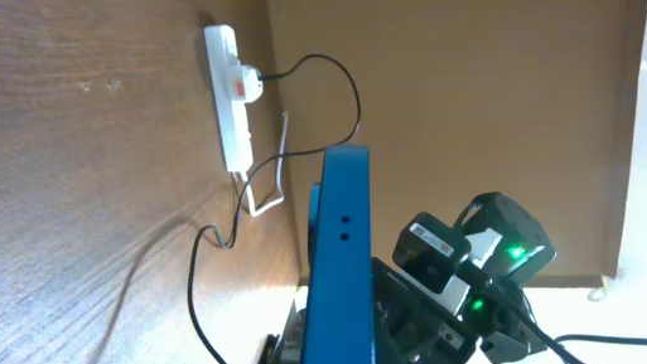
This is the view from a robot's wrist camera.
<question>Checking: how far is the point at (329, 233) from my camera right now in millimeters? Just the number.</question>
<answer>95</answer>
<question>Which one is less deep in the scene, the point at (48, 20) or the point at (317, 79)?</question>
<answer>point at (48, 20)</answer>
<question>For this image, determine the depth of the point at (297, 62). (Unit: millimeters) Just the number.</question>
<answer>939</answer>
